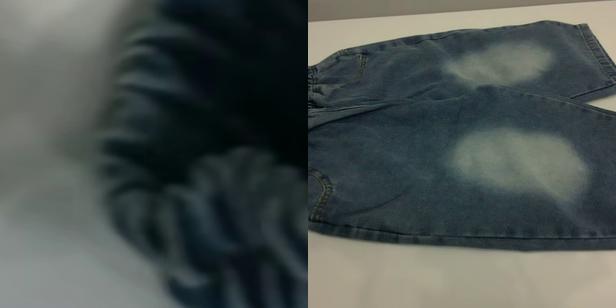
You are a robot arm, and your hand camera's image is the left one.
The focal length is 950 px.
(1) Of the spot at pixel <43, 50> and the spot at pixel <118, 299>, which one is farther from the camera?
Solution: The spot at pixel <118, 299>.
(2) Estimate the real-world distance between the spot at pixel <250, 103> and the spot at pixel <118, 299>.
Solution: 4.0 cm.
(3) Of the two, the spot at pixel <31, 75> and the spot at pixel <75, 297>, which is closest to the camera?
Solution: The spot at pixel <31, 75>.
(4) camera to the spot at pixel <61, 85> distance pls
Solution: 13.5 cm.
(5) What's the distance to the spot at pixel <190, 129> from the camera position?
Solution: 14.6 cm.
